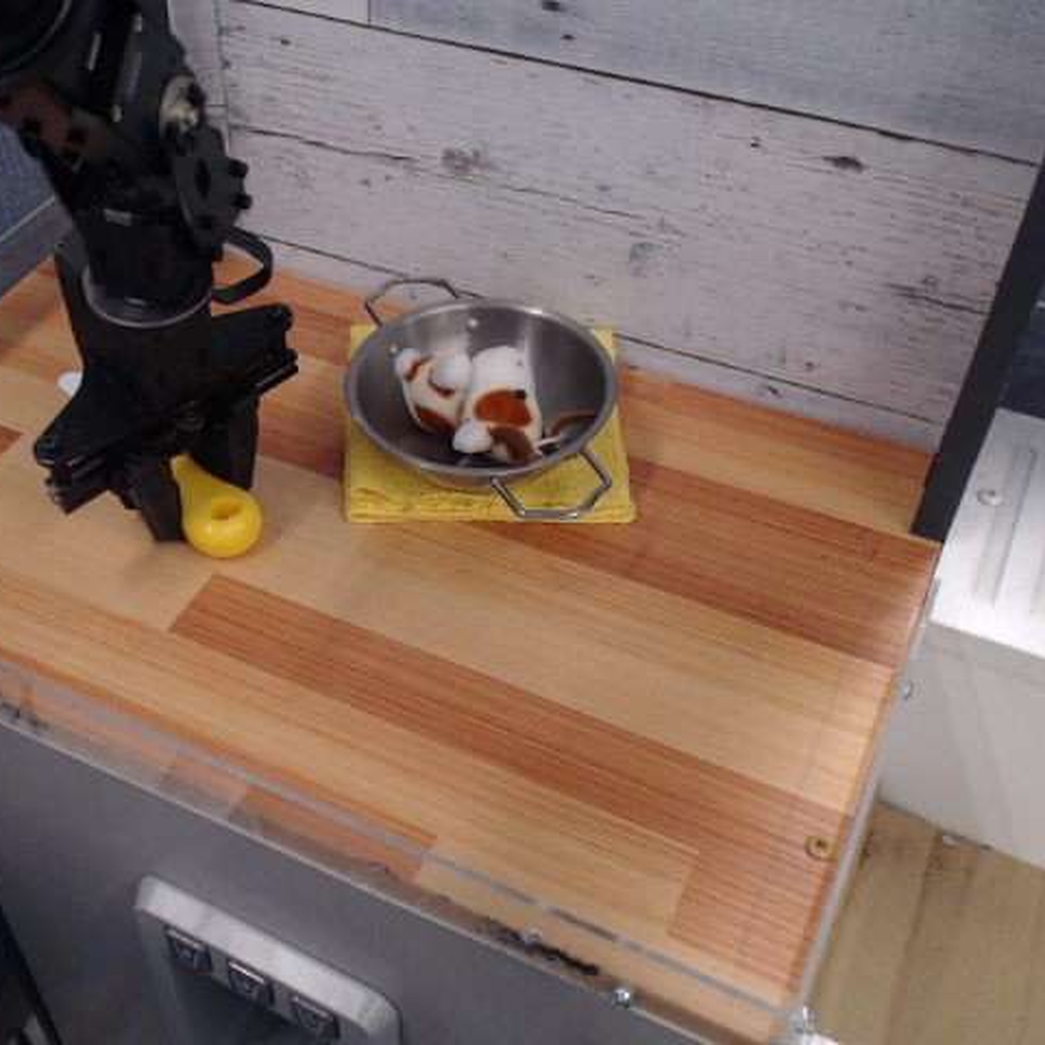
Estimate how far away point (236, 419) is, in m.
0.459
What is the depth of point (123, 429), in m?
0.430
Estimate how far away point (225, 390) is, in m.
0.459
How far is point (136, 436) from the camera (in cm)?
44.3
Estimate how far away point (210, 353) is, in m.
0.433
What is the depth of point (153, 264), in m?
0.388
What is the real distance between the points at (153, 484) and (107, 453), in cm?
1.8
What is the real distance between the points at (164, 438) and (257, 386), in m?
0.041
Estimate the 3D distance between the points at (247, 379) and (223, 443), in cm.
2.7
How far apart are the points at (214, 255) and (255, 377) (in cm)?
7.7
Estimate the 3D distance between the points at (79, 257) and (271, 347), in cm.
8.0
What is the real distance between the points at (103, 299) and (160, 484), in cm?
7.4
